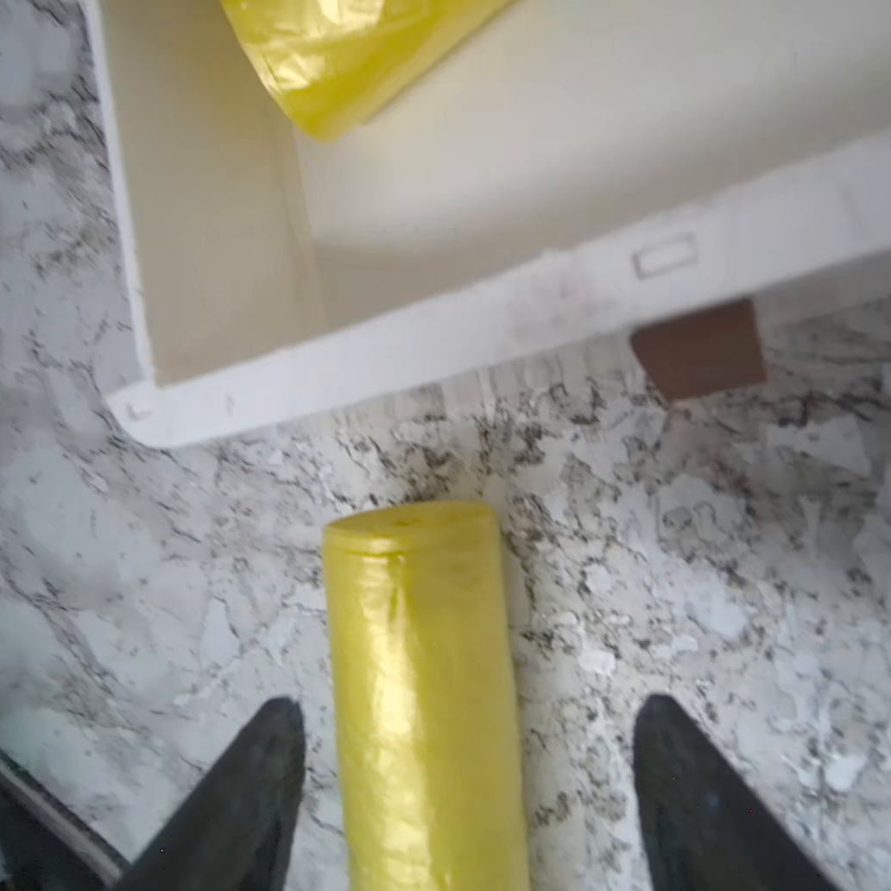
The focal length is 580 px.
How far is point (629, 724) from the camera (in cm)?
16.3
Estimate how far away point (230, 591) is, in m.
0.235
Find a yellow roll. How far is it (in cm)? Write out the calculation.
Position in the image: (410, 564)
Endpoints: (336, 725), (516, 711)
Span in pixels = √((516 - 336)² + (725 - 711)²) = 181 px
Actual span ≈ 4.8 cm
Distance from the camera = focal length · actual span / span in pixels = 580 · 4.8 / 181 = 15.4 cm
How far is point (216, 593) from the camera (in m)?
0.239
